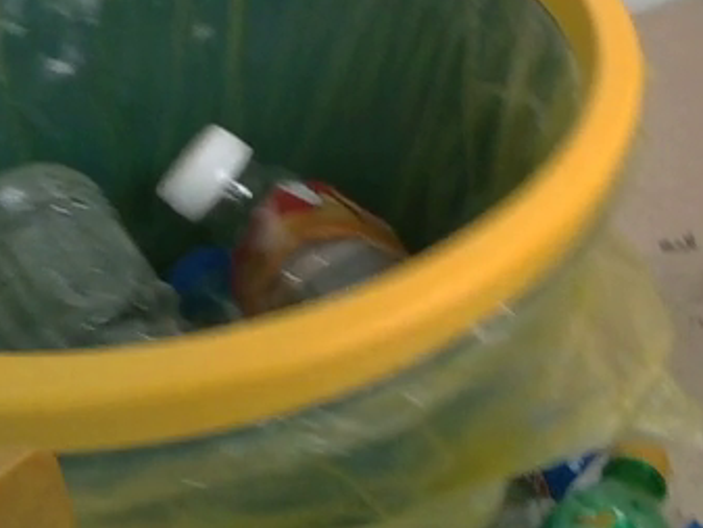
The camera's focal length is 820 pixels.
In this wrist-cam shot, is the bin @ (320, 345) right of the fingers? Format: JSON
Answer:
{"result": false}
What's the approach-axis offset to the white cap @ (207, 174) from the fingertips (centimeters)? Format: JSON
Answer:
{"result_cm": 22.7}
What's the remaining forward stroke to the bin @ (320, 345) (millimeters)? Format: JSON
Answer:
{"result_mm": 53}
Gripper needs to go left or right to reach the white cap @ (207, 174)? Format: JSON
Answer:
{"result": "left"}
